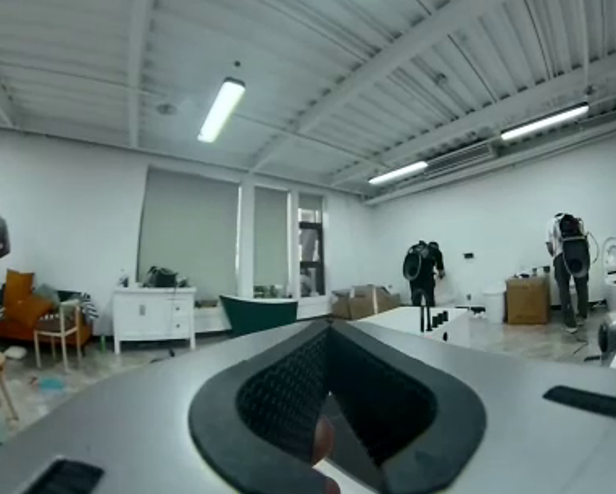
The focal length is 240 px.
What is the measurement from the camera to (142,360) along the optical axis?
2428 mm

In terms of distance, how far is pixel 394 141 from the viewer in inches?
133.15

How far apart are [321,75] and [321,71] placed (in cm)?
4.9

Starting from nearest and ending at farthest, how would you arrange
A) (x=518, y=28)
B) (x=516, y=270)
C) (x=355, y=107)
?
1. (x=518, y=28)
2. (x=355, y=107)
3. (x=516, y=270)

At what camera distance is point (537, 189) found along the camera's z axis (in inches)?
117.26

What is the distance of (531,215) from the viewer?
122.18 inches

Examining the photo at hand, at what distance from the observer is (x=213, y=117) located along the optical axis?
211.8cm

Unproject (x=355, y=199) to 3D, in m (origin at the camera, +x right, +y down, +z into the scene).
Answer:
(1.182, -1.167, 5.877)

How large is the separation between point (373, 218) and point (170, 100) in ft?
16.135

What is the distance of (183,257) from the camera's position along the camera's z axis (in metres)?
3.605

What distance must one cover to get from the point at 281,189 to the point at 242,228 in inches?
45.12

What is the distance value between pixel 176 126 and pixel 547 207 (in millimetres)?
5800

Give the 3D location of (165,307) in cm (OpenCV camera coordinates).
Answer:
(-175.8, 79.6, 287.0)

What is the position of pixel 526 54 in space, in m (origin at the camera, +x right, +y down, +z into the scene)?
(2.132, -1.773, 1.337)

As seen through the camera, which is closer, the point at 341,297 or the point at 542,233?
the point at 542,233

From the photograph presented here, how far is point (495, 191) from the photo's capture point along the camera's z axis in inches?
140.12

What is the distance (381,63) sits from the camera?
1.651 metres

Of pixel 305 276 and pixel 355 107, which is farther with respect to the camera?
pixel 305 276

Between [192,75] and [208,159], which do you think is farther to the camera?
[208,159]

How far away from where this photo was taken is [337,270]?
541.0cm

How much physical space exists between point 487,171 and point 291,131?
3.633 meters

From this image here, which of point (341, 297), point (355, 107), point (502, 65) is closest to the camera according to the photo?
point (502, 65)

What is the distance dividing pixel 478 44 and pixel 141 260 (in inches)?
187.48
